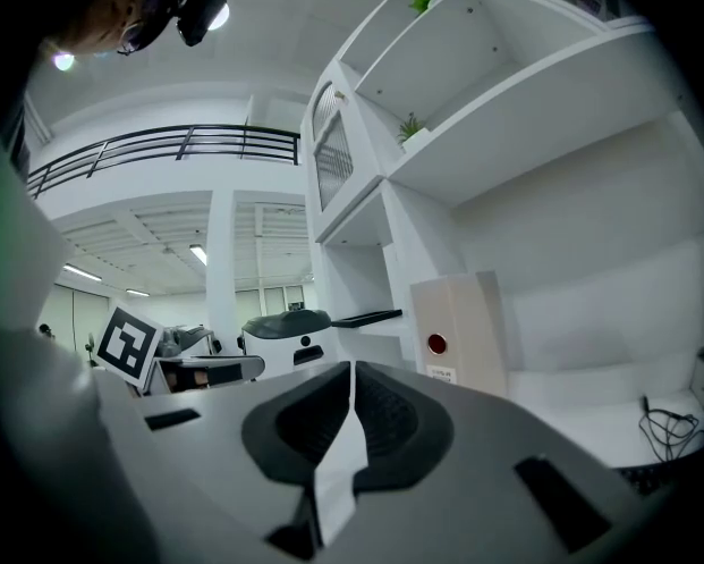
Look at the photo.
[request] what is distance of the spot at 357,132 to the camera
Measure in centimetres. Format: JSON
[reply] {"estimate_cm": 29}
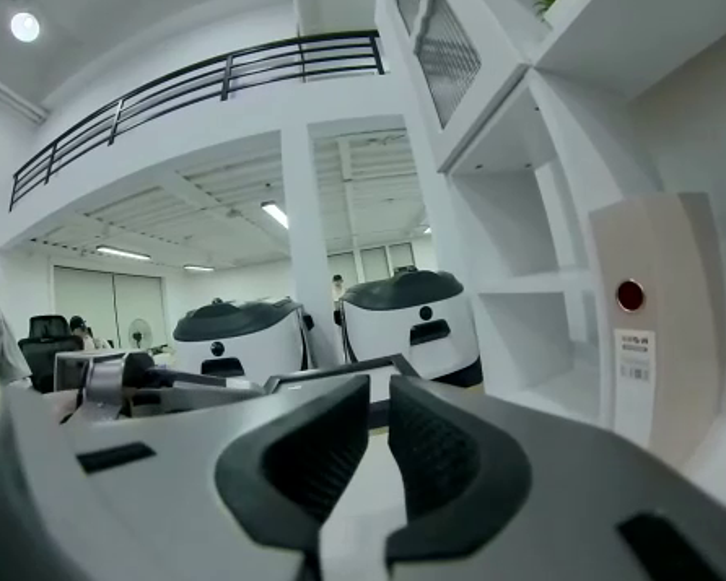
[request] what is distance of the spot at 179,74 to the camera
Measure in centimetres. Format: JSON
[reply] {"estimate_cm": 180}
